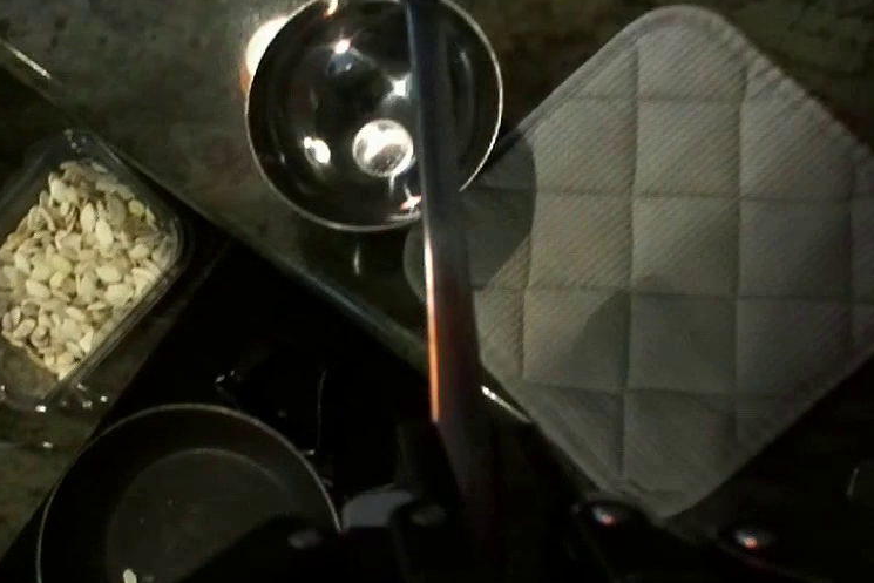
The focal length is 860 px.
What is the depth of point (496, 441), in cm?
17.2
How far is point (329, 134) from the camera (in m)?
0.432
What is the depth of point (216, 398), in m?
0.622
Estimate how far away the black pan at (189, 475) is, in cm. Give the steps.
Real span ≈ 19.2 cm
Opposite edges: (37, 565), (290, 444)
Apparent span = √((290 - 37)² + (565 - 444)²) = 280 px
Depth = focal length × real span / apparent span = 860 × 19.2 / 280 = 59.0 cm
